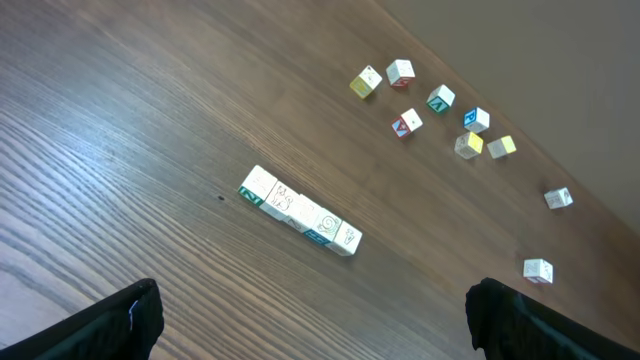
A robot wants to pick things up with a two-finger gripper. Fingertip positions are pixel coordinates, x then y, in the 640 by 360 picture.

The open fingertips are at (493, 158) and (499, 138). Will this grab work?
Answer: Yes

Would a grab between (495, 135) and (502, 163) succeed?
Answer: Yes

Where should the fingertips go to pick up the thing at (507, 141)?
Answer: [[496, 134], [499, 164]]

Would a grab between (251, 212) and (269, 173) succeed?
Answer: No

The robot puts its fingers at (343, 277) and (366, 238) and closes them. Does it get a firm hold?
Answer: No

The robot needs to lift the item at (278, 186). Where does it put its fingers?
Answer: [[285, 239], [310, 194]]

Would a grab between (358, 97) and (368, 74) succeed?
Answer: Yes

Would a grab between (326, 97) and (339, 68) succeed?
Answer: No

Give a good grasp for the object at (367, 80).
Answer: [[350, 73], [375, 96]]

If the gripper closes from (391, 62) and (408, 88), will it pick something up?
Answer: Yes

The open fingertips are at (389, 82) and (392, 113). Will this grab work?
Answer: No

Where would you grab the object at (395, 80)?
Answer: [[388, 57], [400, 96]]

